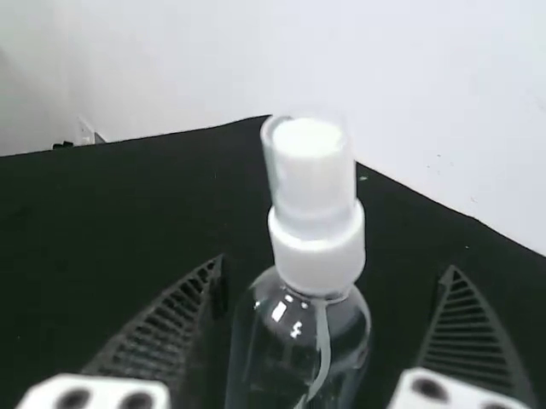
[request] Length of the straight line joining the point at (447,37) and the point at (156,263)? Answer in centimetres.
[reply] about 29.9 cm
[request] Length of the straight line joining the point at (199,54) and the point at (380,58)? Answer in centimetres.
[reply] about 35.1 cm
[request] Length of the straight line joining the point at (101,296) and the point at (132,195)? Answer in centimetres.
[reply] about 10.6 cm
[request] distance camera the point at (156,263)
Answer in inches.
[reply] about 9.8 in
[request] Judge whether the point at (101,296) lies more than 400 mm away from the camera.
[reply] no
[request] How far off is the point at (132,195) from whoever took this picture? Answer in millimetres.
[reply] about 309 mm
